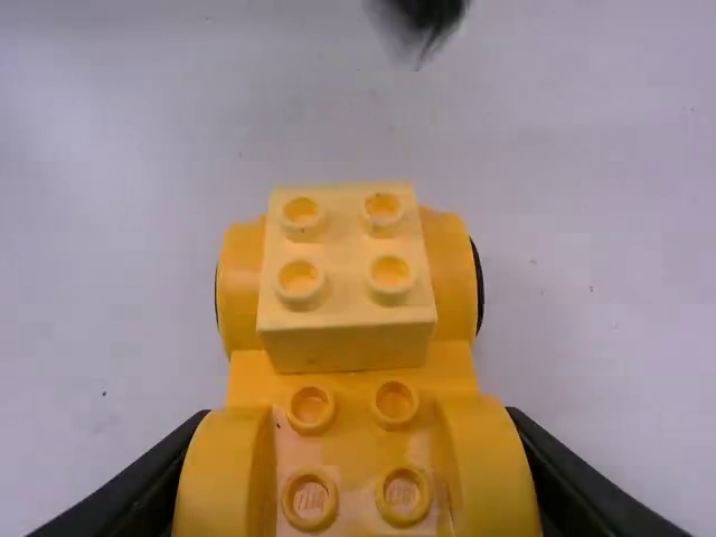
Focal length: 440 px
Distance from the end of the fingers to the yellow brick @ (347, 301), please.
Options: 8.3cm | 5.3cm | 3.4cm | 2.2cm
3.4cm
